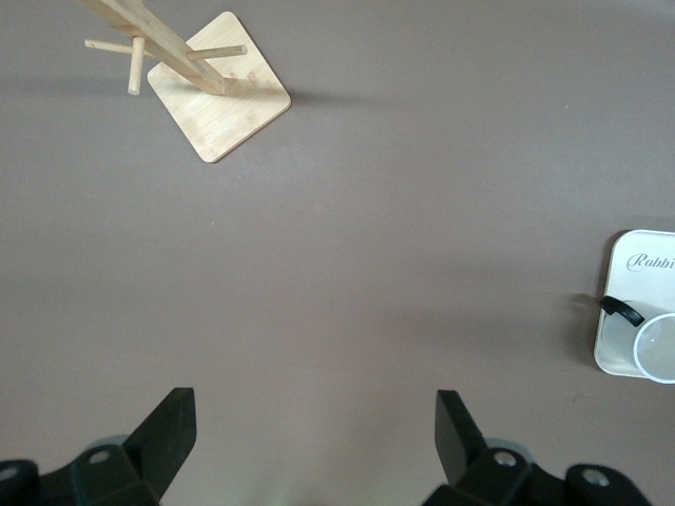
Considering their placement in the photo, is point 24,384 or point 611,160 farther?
point 24,384

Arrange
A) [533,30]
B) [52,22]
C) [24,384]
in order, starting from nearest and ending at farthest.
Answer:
1. [533,30]
2. [52,22]
3. [24,384]

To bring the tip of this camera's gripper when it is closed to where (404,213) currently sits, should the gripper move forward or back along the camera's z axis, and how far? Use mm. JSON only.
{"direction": "forward", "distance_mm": 447}

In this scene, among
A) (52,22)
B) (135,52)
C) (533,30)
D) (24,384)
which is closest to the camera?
(135,52)

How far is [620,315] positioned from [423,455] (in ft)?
1.185

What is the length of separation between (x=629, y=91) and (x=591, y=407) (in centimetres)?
47.2

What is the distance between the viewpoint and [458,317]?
626mm

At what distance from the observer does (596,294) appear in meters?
0.609

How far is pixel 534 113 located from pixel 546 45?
0.304 ft

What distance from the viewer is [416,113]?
593mm

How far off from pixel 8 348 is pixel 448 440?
813mm

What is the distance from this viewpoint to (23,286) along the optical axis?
664 millimetres

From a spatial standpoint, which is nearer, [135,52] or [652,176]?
[135,52]

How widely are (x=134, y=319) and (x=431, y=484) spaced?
21.78 inches

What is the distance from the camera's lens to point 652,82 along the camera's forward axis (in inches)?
22.33

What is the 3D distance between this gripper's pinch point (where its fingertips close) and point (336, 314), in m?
0.474

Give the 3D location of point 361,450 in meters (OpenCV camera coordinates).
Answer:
(0.033, 0.315, 0.663)

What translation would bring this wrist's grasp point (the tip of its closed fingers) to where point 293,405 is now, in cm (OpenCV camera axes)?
(-6.6, 17.7, 49.6)

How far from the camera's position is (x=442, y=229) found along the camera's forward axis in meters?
0.611

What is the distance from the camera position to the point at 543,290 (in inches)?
24.12

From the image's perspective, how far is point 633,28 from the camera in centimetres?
56.0

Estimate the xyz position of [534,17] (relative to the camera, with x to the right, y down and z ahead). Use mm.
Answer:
(270, -336, 566)

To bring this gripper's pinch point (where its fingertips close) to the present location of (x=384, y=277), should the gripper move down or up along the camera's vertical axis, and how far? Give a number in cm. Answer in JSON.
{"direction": "up", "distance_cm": 3.1}

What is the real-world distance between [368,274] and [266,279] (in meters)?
0.159

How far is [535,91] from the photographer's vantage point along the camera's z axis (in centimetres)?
57.9

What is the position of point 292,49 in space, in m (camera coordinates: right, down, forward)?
(-0.070, -0.304, 0.592)
